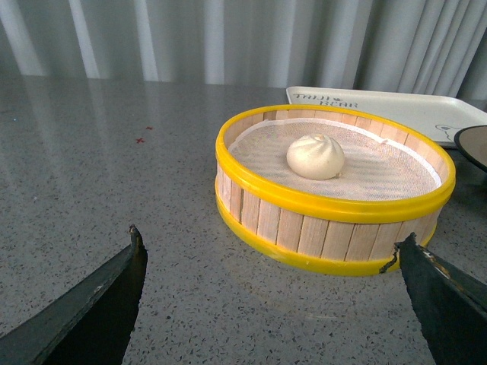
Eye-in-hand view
For the fingers to line up with the small white bun @ 315,156, the hand should shift 6.0 cm right.
For the fingers to line up with the yellow-rimmed wooden steamer basket @ 333,236, the hand should shift 5.5 cm right.
Counting only the direction the gripper points, the yellow-rimmed wooden steamer basket @ 333,236 is ahead of the jaw tips by 9.1 cm.
The remaining forward travel before the fingers are even with the small white bun @ 315,156 is 18.7 cm.
